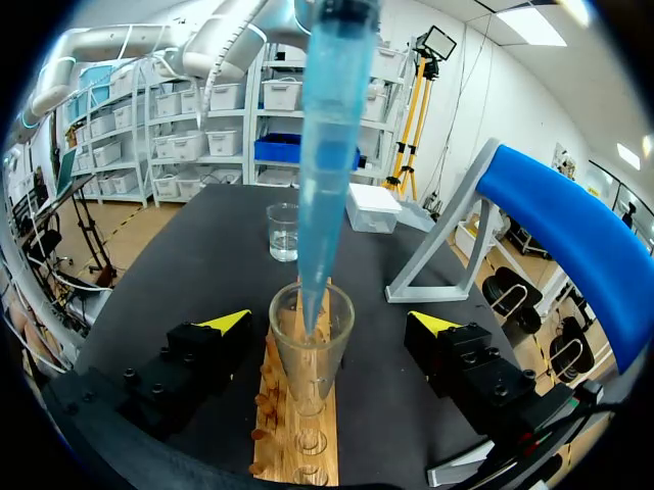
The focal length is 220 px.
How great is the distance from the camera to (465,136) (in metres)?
1.98

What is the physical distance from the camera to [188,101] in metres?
1.30

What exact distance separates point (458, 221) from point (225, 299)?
33.7 centimetres

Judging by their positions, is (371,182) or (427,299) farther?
(371,182)

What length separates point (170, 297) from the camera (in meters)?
0.25

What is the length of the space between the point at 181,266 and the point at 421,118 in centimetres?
195.9

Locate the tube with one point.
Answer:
[312,352]

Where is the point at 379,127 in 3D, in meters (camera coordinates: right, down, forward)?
(0.374, -0.867, 1.490)

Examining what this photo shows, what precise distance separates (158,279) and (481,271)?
88.49 inches

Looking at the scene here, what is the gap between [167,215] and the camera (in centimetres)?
169.5

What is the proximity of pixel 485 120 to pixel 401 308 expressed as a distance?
2.82 meters

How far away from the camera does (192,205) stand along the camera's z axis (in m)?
0.48

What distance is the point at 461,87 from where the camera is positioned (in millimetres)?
1636

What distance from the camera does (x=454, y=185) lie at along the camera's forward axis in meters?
2.34

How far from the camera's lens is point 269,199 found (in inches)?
21.95

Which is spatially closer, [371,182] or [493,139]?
[493,139]

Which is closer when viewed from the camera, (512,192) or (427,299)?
(512,192)

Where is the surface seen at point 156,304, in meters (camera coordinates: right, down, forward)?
(-0.263, 0.100, 0.234)
